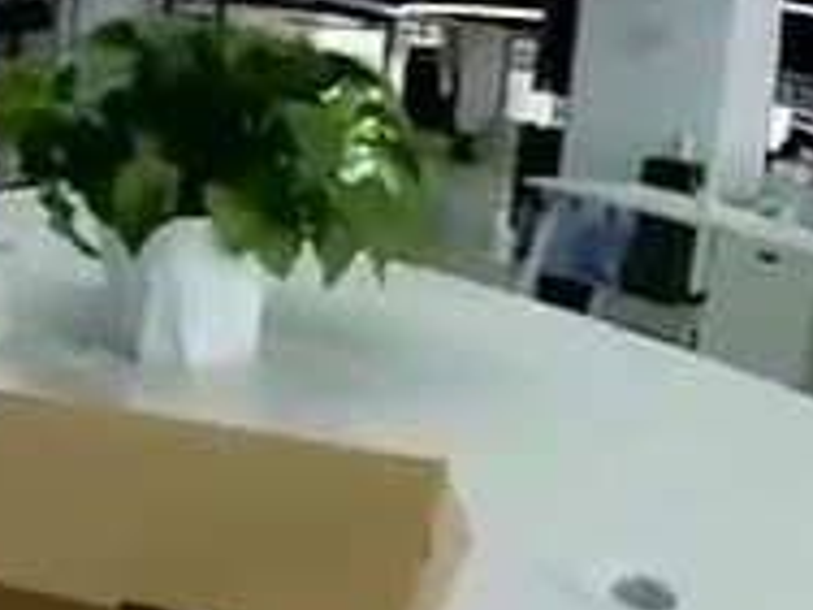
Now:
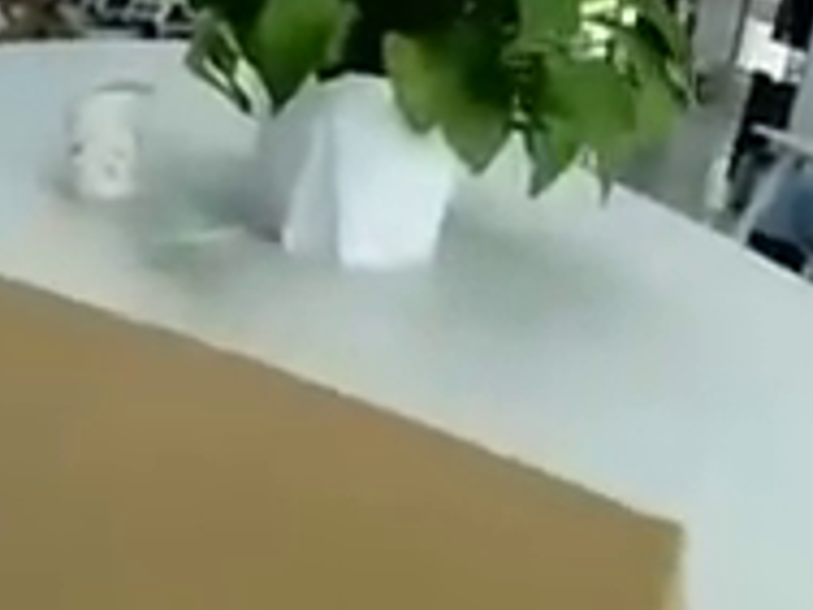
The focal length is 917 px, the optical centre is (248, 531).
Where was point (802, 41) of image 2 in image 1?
[562, 85]
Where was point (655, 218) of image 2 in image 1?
[435, 286]
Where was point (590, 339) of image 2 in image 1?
[389, 389]
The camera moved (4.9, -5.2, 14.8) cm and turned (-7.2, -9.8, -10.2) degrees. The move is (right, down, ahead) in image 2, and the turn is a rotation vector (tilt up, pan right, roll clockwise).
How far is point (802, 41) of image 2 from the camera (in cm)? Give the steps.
Same point in image 1: (562, 85)
Lens distortion: too large to triangulate
Depth: about 416.0 cm
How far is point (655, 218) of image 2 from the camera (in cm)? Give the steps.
Same point in image 1: (435, 286)
Lens distortion: too large to triangulate
Depth: about 88.4 cm
